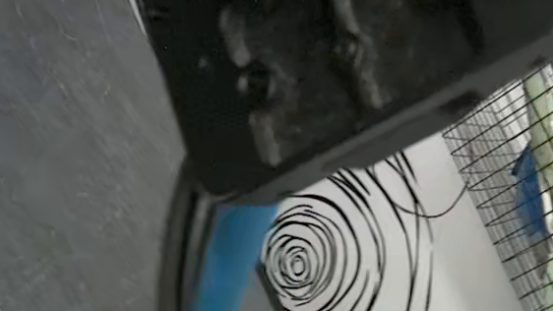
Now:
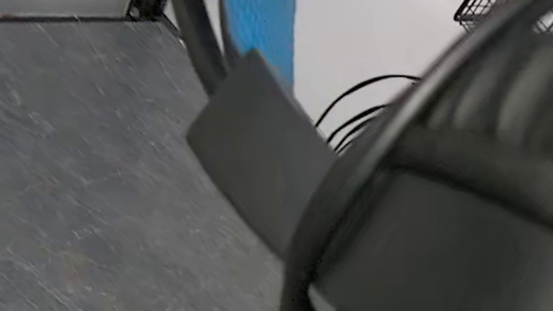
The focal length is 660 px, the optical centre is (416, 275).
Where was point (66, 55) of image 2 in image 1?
out of view
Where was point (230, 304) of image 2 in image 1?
[100, 284]
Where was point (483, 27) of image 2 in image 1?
moved
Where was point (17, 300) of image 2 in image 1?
out of view
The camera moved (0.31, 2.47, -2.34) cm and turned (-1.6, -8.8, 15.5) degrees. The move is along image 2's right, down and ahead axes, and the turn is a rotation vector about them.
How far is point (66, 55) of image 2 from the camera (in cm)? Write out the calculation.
Match in image 1: out of view, so can't triangulate
Estimated depth ~ 68.1 cm
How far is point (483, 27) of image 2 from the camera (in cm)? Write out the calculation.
Match in image 1: it moved, so can't triangulate
Estimated depth ~ 8.3 cm
